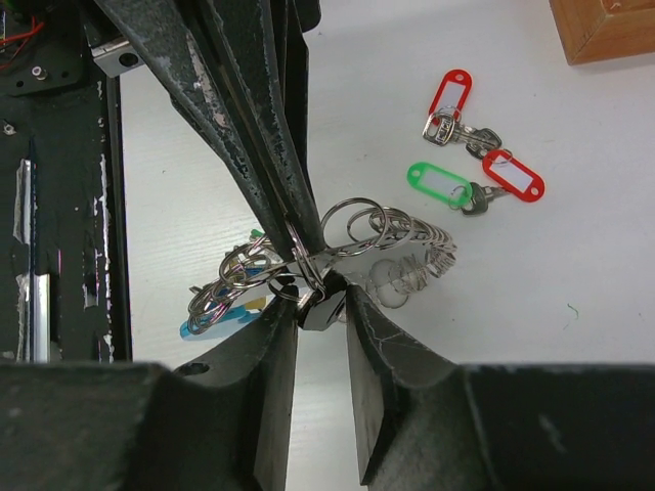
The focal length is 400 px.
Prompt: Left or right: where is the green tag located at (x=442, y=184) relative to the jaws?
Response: right

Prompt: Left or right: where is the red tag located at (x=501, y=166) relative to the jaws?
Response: right

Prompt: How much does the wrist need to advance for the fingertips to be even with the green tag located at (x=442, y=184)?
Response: 13.6 centimeters

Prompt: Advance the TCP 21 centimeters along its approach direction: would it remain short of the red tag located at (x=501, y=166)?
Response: no

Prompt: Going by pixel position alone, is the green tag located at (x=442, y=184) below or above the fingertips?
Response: above

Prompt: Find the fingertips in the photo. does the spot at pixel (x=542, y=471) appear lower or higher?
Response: lower

